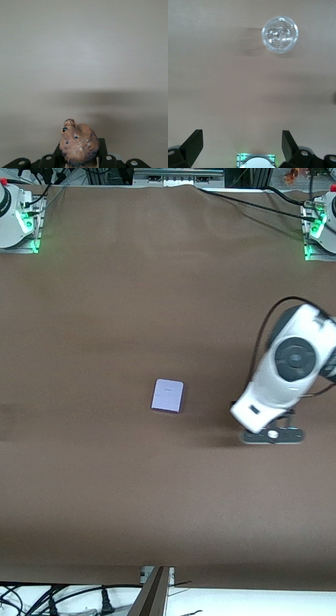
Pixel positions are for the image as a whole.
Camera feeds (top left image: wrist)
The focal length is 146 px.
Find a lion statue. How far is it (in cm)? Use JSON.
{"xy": [78, 145], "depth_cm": 11.8}
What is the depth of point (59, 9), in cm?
26.2
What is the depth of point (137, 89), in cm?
27.5
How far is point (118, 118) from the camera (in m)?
0.28
